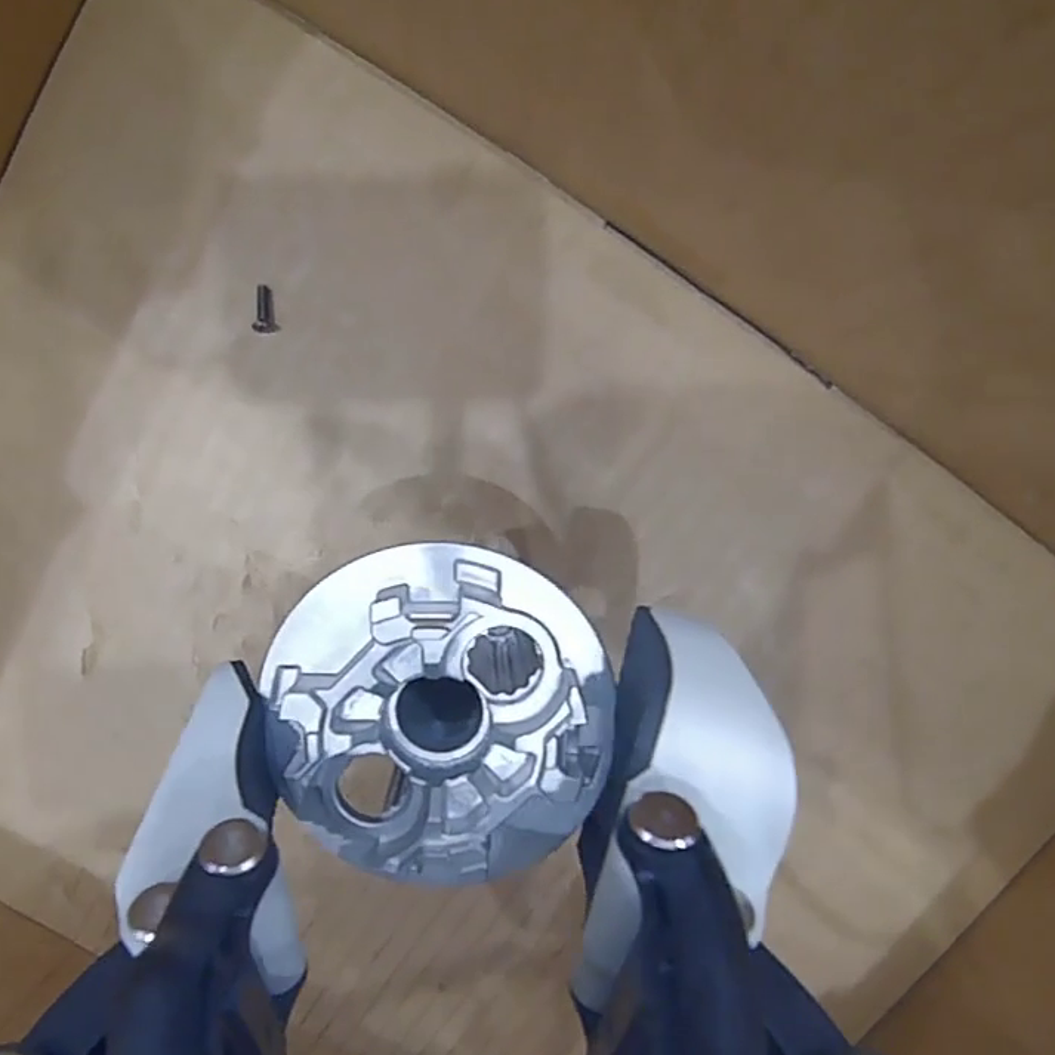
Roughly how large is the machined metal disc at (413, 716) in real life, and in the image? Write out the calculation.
Actual size ≈ 5.3 cm
Endpoints: (268, 738), (614, 688)
Apparent size = √((614 − 268)² + (738 − 688)²) = 350 px
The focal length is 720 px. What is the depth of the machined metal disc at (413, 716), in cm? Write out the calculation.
Distance from the camera = focal length × actual size / apparent size = 720 × 5.3 / 350 = 10.9 cm
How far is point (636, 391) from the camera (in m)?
0.15
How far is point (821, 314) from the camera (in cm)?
12.8
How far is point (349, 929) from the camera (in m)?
0.18
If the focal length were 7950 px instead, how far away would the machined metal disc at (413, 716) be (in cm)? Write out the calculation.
Distance from the camera = focal length × actual size / apparent size = 7950 × 5.3 / 350 = 120.4 cm
